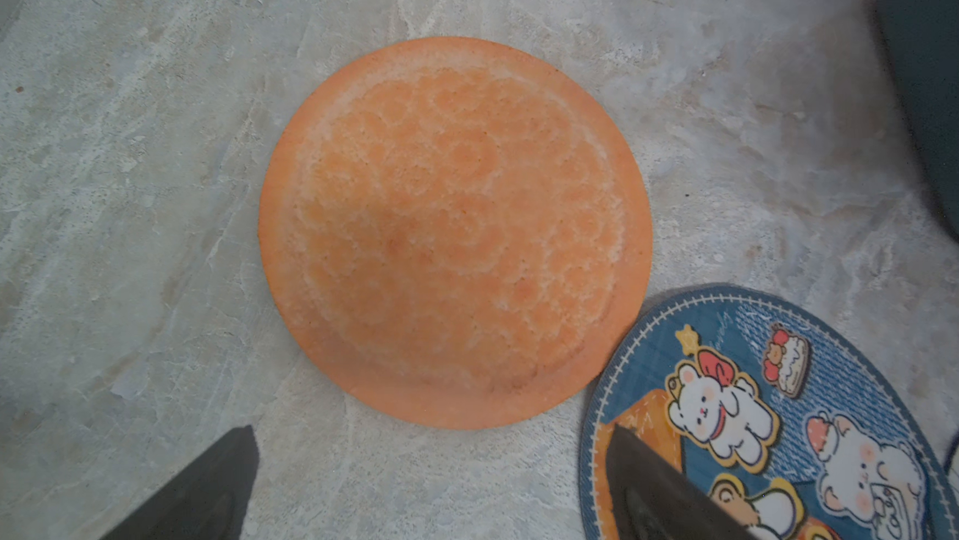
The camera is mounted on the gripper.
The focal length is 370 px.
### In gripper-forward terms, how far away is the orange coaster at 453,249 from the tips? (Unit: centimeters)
Something like 9.9 cm.

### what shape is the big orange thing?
it's round, like a flat disc.

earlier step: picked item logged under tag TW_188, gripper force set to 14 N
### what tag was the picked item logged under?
tag TW_188

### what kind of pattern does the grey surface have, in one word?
marbled

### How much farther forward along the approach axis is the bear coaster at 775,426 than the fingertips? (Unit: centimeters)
Looks like 5.6 cm.

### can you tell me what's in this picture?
a round orange disc that looks like bread or a pizza base lies on a grey stone-look surface, next to a blue round mat with cartoon animals, with dark gripper fingers at the bottom edge.

